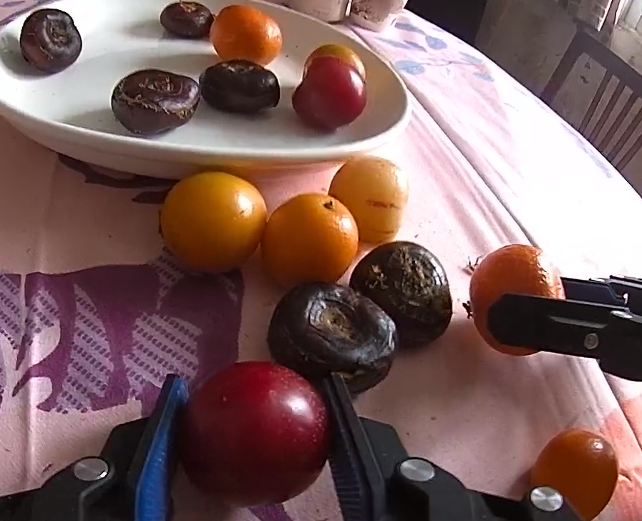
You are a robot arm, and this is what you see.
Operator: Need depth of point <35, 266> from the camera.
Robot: 138 millimetres
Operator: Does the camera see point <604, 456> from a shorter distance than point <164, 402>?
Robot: No
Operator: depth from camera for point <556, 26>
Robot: 1181 millimetres
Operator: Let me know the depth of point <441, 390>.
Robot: 158 millimetres
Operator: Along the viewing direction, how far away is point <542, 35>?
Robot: 1246 millimetres
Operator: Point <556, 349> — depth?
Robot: 134 millimetres
